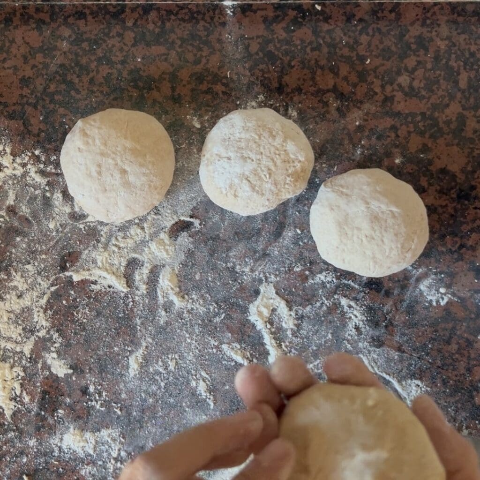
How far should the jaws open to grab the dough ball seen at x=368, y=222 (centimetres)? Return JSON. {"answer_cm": 8.0}
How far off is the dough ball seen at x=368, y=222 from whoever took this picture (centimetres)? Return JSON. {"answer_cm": 44.2}
